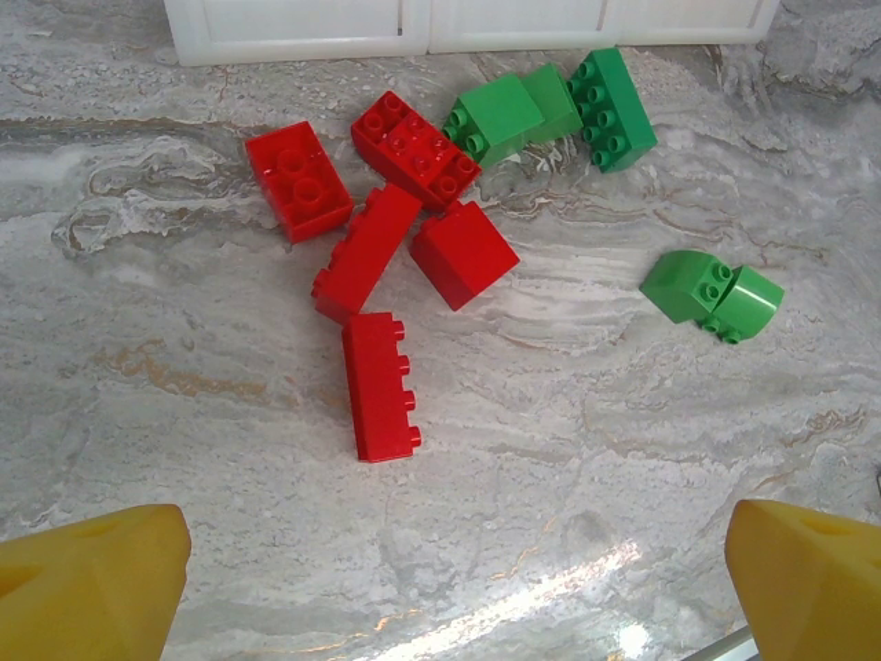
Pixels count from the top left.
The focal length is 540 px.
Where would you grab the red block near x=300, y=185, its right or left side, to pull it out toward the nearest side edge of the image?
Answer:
left
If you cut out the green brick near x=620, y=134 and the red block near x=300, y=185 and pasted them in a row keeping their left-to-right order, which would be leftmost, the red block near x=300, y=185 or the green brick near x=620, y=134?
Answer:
the red block
